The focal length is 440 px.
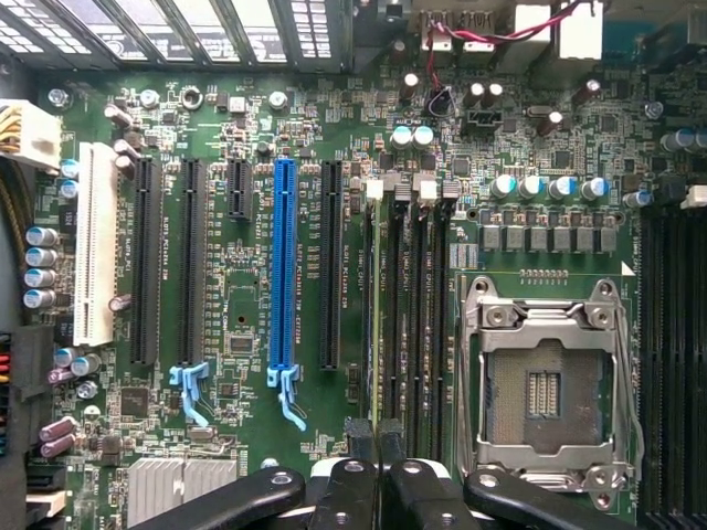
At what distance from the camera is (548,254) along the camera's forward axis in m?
0.195

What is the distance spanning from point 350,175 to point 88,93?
0.125m

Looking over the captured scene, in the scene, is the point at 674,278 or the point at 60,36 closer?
the point at 60,36

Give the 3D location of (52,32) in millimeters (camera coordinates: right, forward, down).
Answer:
(-118, 169, -93)

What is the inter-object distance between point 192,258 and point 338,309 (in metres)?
0.067

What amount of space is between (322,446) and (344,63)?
17.0 centimetres

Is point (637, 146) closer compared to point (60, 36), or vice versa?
point (60, 36)

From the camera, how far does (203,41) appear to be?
174mm

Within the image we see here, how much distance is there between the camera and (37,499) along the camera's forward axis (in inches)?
7.32

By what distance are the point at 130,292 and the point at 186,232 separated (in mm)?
39

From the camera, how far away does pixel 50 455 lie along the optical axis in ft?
0.598

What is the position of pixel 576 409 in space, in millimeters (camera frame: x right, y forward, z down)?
(99, 191, 62)

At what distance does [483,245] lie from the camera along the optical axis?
191 mm

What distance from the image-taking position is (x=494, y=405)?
0.191 m

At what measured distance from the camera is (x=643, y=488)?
0.628 ft

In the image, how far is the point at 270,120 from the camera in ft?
0.645

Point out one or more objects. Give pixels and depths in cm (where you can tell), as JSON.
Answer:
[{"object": "ram", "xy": [376, 309]}, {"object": "motherboard", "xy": [254, 134], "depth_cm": 19.6}, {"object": "processor socket", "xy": [548, 387], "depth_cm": 19.2}]
